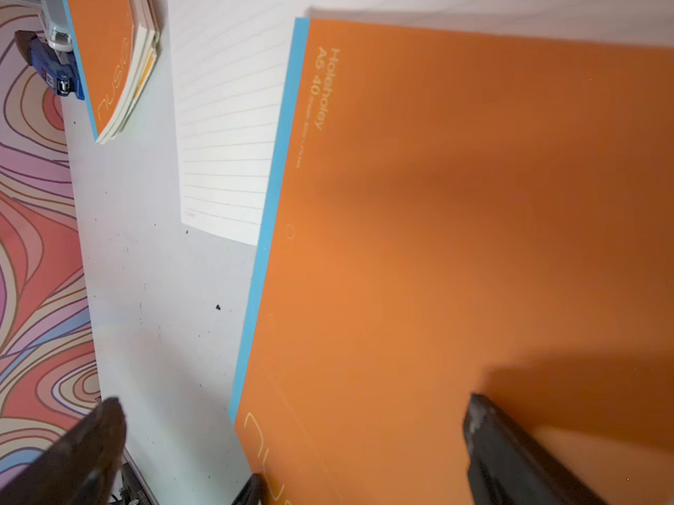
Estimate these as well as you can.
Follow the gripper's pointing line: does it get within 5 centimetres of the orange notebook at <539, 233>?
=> no
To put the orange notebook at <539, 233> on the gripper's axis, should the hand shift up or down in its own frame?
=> You'd move up.
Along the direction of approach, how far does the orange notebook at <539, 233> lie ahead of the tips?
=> Estimated 0.6 inches.
